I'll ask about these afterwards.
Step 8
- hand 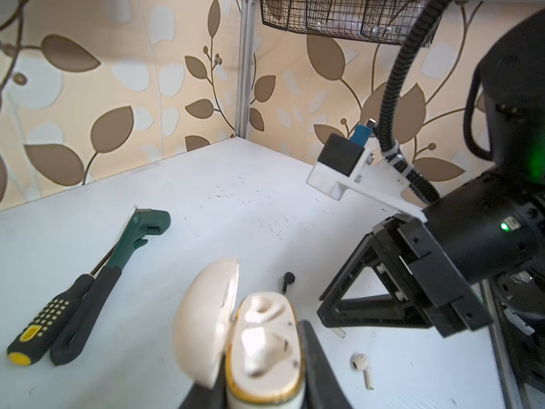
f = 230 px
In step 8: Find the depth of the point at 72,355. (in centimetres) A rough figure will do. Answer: 22 cm
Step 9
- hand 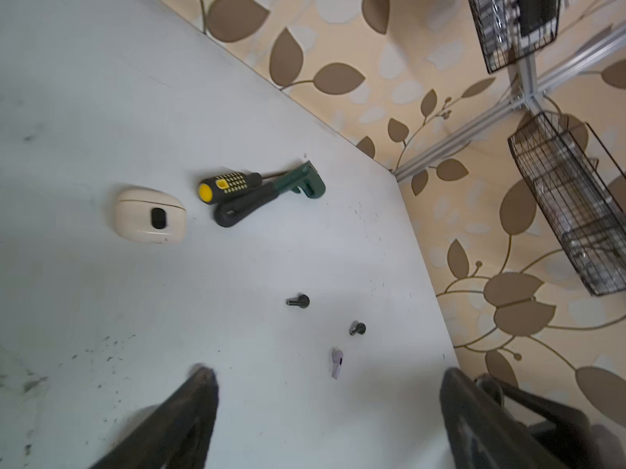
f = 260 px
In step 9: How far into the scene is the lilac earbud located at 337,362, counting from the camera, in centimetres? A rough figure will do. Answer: 34 cm
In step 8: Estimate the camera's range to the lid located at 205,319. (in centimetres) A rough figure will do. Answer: 7 cm
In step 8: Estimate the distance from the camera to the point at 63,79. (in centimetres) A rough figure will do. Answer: 40 cm
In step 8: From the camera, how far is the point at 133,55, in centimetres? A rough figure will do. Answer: 48 cm
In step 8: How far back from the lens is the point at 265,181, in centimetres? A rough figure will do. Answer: 58 cm
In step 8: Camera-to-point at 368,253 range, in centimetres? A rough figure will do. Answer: 17 cm
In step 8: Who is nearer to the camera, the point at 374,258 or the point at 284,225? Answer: The point at 374,258
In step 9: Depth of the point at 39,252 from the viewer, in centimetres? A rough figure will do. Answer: 20 cm
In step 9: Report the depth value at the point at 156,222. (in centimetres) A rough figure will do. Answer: 24 cm
